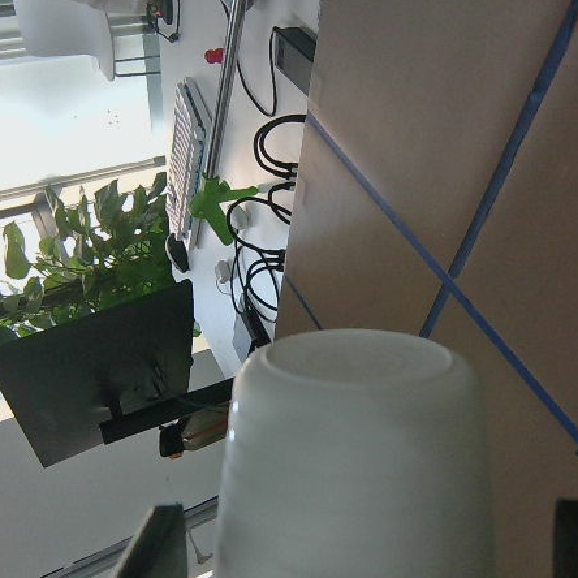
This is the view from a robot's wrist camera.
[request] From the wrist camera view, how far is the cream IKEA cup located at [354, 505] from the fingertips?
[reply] 1.8 centimeters.
